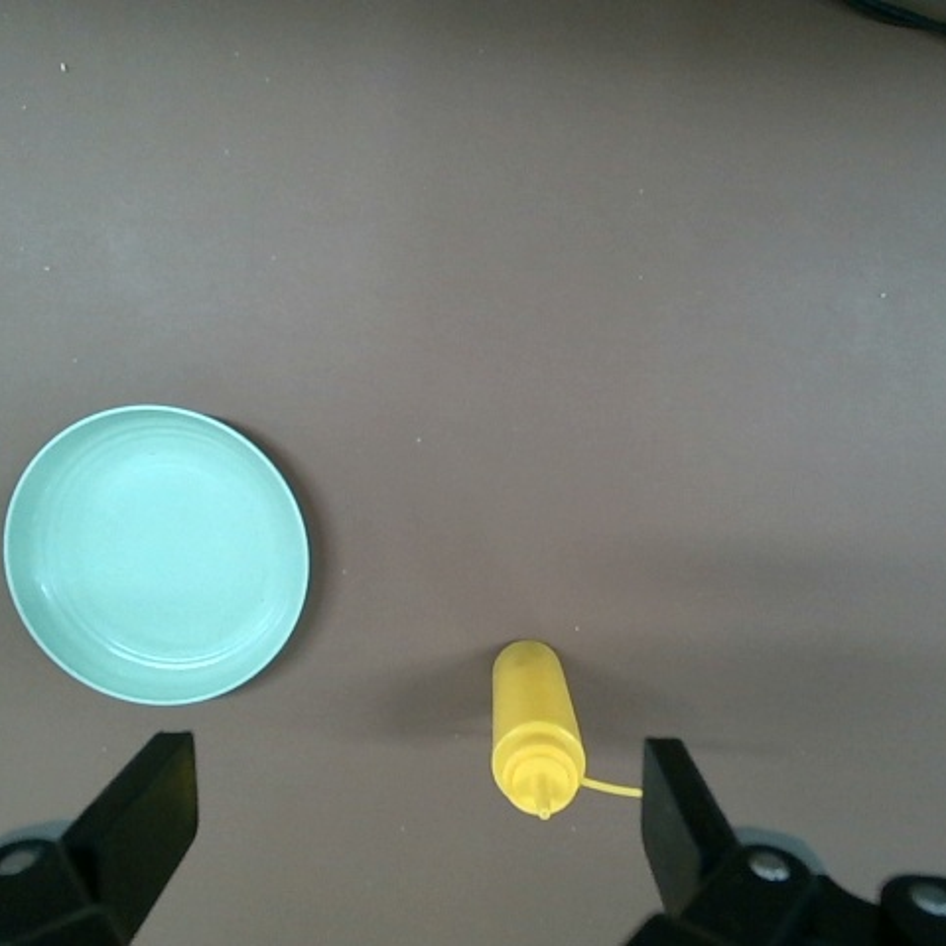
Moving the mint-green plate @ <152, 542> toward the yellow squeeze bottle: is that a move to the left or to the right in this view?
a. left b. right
b

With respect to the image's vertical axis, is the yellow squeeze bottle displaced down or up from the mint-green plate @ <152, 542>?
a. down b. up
a

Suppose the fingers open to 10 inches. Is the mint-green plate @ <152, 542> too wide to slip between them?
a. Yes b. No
b

